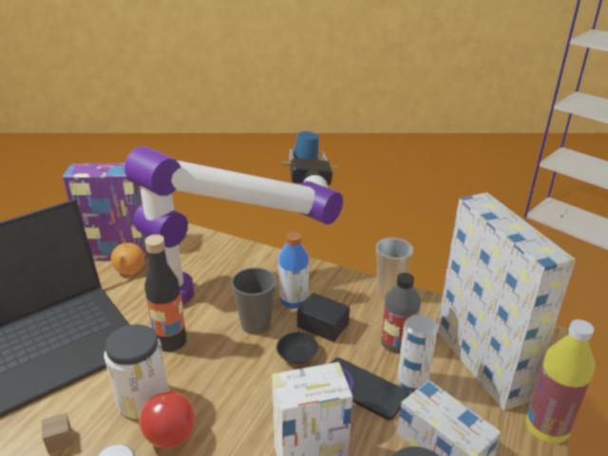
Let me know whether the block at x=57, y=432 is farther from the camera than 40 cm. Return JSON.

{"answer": true}

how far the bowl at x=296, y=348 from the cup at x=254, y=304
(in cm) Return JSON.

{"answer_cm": 11.6}

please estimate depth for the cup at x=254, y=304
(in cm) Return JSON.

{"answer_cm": 107.2}

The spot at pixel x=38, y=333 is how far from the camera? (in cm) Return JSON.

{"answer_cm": 110.7}

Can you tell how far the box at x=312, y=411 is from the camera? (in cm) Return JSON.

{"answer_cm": 79.4}

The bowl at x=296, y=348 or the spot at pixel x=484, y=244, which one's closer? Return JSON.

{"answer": "spot at pixel x=484, y=244"}

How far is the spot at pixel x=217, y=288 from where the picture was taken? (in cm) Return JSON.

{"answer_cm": 124.4}

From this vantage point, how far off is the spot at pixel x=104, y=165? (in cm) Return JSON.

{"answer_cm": 124.5}

